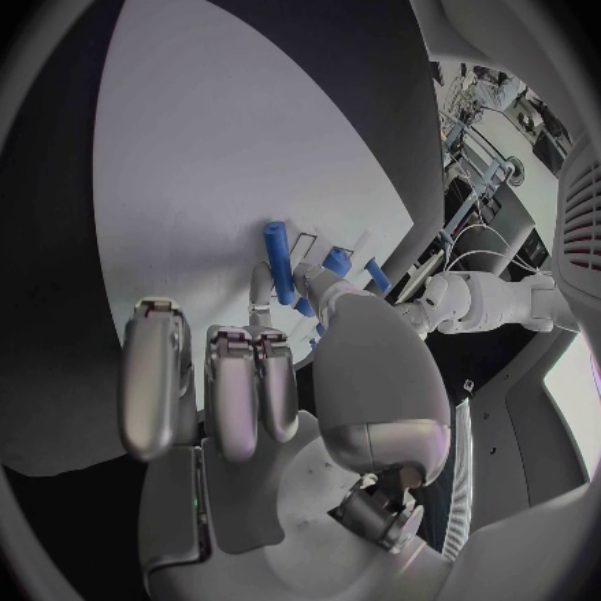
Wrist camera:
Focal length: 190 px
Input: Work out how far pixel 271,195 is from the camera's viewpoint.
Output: 103 mm
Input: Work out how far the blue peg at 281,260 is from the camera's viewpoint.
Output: 120 mm
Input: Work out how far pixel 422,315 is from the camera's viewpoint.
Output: 357 mm
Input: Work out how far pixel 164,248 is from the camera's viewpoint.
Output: 79 mm
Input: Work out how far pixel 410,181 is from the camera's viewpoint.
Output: 190 mm
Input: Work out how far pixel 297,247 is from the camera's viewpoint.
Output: 131 mm
